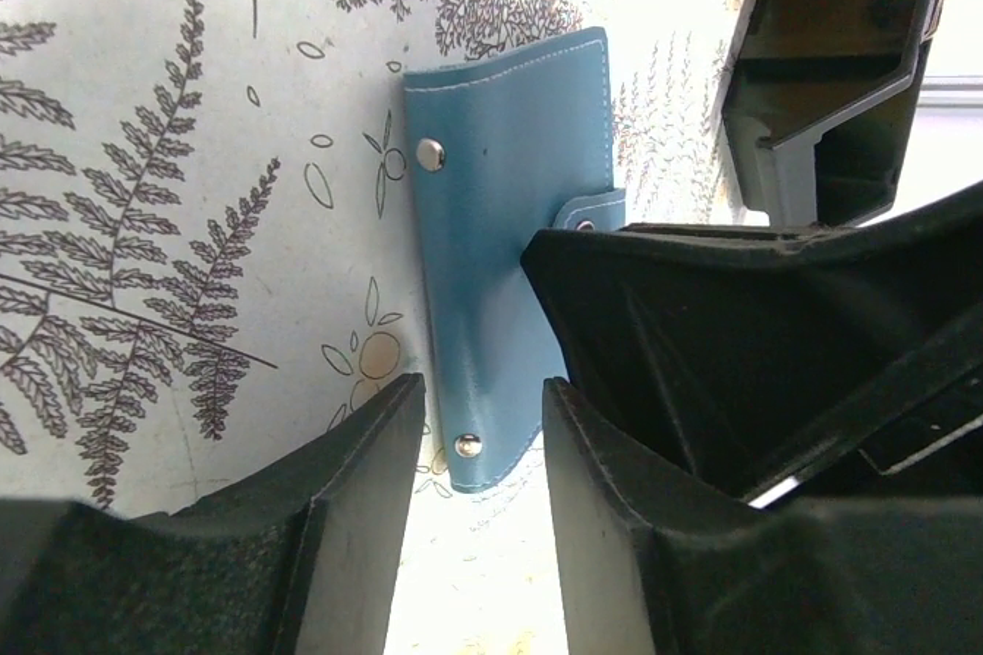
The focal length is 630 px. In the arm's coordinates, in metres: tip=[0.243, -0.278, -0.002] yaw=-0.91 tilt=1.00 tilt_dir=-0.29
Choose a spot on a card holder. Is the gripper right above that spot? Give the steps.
Card holder: at (512, 112)
Where the gripper would land: (463, 384)
Error right in the picture ≈ 0.014 m
Error up in the picture ≈ 0.062 m
Picture right, in the arm's axes = (cos(yaw), sin(yaw)) = (cos(-0.91), sin(-0.91)) = (0.614, -0.790)
Picture up, in the arm's axes = (-sin(yaw), cos(yaw)) = (0.790, 0.614)
Move = error right × picture right + error up × picture up = 0.014 × (0.614, -0.790) + 0.062 × (0.790, 0.614) = (0.058, 0.027) m
Target = tip + move = (0.243, -0.278) + (0.058, 0.027) = (0.301, -0.251) m
Length of the move = √(0.058² + 0.027²) = 0.064 m
Lined up (within 0.02 m)? 0.064 ≥ 0.02, so no
